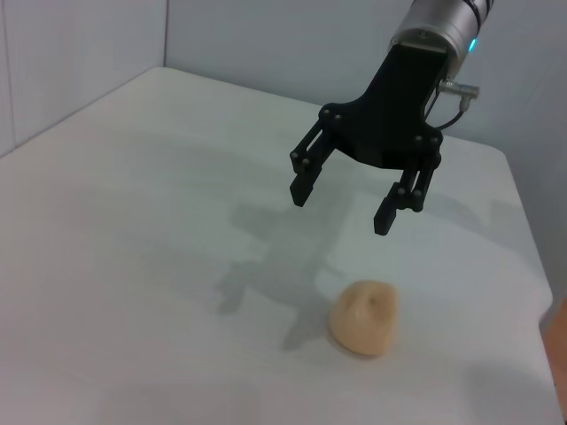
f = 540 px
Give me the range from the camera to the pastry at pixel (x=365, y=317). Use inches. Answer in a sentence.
The estimated depth of the pastry at pixel (x=365, y=317) from the camera is 16.4 in.

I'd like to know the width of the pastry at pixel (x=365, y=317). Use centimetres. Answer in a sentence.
The pastry at pixel (x=365, y=317) is approximately 5.5 cm in width.

